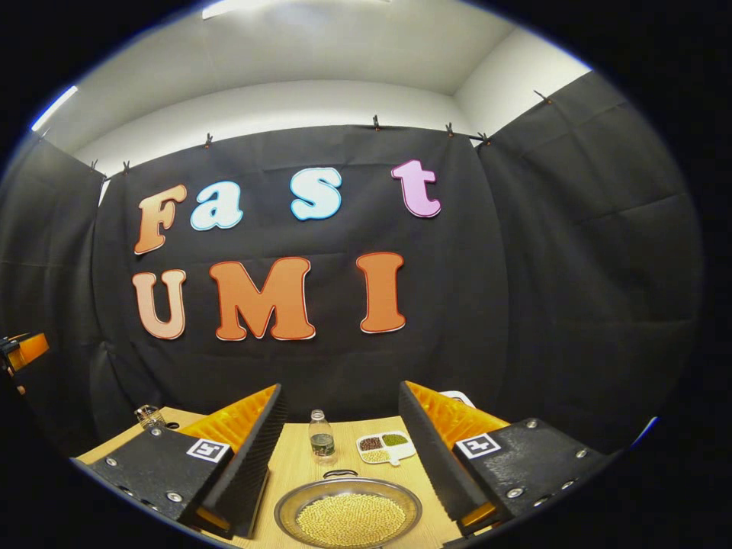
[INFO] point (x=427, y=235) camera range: 87.5 centimetres.
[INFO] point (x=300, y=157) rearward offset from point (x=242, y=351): 12.0 centimetres.
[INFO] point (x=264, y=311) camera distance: 74.1 centimetres.
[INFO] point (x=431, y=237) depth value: 87.6 centimetres.
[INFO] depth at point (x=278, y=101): 102.9 centimetres.
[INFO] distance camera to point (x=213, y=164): 79.0 centimetres.
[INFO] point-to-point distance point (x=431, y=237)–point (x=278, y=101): 125.1 centimetres.
